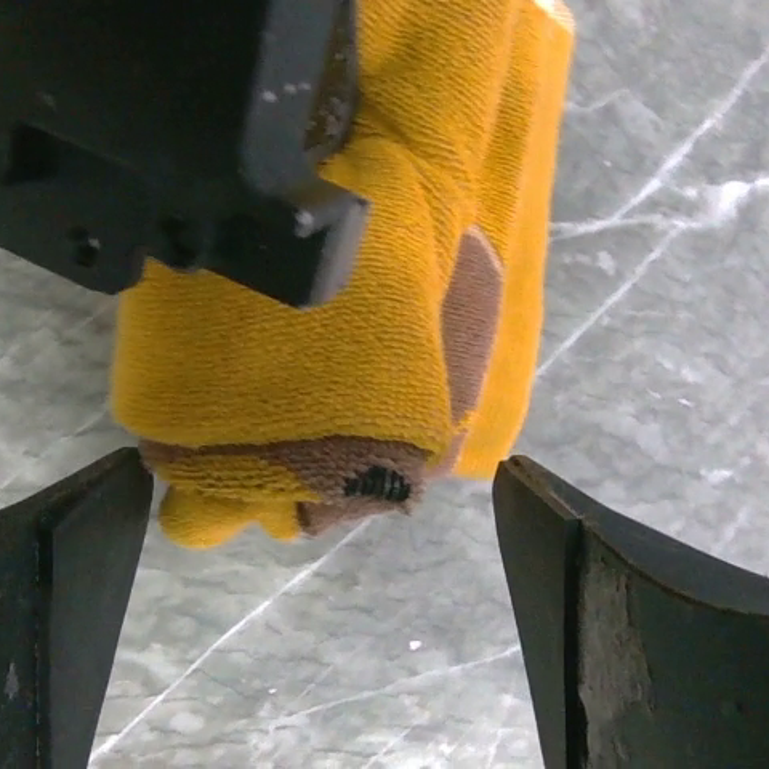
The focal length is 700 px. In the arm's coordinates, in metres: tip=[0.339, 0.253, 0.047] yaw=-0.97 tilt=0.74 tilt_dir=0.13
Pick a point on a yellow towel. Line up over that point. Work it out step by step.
Yellow towel: at (300, 412)
Going straight down, the gripper lands at: (322, 468)
Error right in the image ≈ -0.011 m
Error up in the image ≈ 0.018 m
Image right, in the arm's axes = (cos(yaw), sin(yaw)) = (cos(-0.97), sin(-0.97)) = (0.565, -0.825)
Image up, in the arm's axes = (-sin(yaw), cos(yaw)) = (0.825, 0.565)
Move = error right × image right + error up × image up = -0.011 × (0.565, -0.825) + 0.018 × (0.825, 0.565) = (0.009, 0.019) m
New position = tip + move = (0.339, 0.253) + (0.009, 0.019) = (0.348, 0.272) m
Distance to move = √(0.009² + 0.019²) = 0.021 m
Lined up before moving (within 0.02 m)? 0.021 ≥ 0.02, so no
